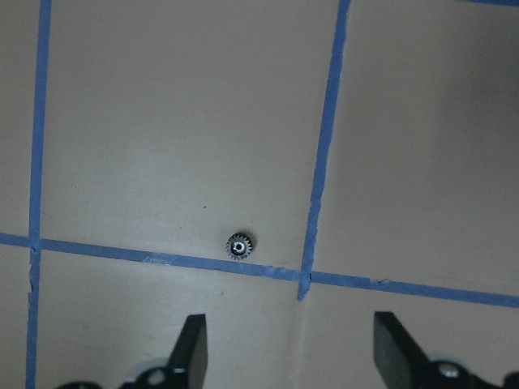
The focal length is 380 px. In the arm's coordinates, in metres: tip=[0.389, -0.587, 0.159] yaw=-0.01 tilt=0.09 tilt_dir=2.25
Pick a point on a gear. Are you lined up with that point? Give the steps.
Gear: at (238, 246)
Where the gripper would land: (287, 255)
Offset right in the image ≈ -0.042 m
Offset up in the image ≈ 0.009 m
Image right, in the arm's axes = (cos(yaw), sin(yaw)) = (cos(-0.01), sin(-0.01)) = (1.000, -0.010)
Image up, in the arm's axes = (-sin(yaw), cos(yaw)) = (0.010, 1.000)
Move = offset right × image right + offset up × image up = -0.042 × (1.000, -0.010) + 0.009 × (0.010, 1.000) = (-0.042, 0.009) m
New position = tip + move = (0.389, -0.587) + (-0.042, 0.009) = (0.347, -0.578) m
Distance to move = √((-0.042)² + 0.009²) = 0.043 m
Lined up (within 0.02 m)? 0.043 ≥ 0.02, so no
